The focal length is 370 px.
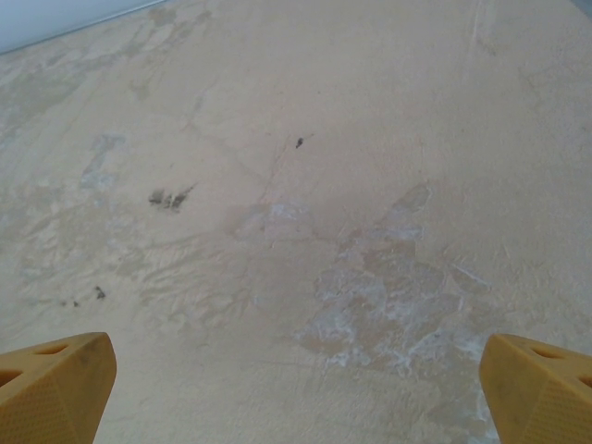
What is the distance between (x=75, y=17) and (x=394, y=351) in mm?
495

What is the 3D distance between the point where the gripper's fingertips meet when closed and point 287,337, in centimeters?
10.1

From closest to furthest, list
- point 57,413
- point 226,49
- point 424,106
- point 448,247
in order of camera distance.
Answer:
1. point 57,413
2. point 448,247
3. point 424,106
4. point 226,49

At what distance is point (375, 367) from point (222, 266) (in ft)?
0.337

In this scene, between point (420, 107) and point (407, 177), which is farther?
point (420, 107)

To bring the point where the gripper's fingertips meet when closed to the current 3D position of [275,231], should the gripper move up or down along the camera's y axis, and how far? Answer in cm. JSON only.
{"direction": "up", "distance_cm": 2.7}

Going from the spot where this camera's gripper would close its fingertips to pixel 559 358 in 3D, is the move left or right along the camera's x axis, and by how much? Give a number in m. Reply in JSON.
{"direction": "right", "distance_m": 0.056}

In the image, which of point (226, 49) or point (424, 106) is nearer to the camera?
point (424, 106)

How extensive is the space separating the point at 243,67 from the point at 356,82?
101mm

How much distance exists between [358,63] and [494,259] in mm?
180

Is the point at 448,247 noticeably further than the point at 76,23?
No

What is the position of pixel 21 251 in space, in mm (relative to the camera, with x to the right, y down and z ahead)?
(-195, 23, 259)

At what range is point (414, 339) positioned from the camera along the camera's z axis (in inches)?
6.98

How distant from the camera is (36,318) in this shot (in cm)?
22.8

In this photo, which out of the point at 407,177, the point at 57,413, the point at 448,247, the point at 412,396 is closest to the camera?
the point at 57,413

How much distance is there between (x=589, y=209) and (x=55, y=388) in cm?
23.9

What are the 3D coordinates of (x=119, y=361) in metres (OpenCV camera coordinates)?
(-0.098, 0.079, 0.203)

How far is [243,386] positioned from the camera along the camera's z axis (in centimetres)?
18.3

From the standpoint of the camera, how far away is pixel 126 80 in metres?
0.338

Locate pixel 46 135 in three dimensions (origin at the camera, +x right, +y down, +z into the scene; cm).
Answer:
(-22.0, -7.5, 32.2)

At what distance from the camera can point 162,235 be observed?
0.240m

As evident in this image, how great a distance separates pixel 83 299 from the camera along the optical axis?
0.228 metres

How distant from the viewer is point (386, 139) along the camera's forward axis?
0.241 m

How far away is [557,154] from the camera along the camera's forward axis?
21.0 centimetres

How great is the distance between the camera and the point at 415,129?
24.0cm

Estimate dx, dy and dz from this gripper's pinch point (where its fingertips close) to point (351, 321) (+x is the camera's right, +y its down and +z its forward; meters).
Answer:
(0.029, 0.019, 0.094)

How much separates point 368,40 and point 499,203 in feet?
0.572
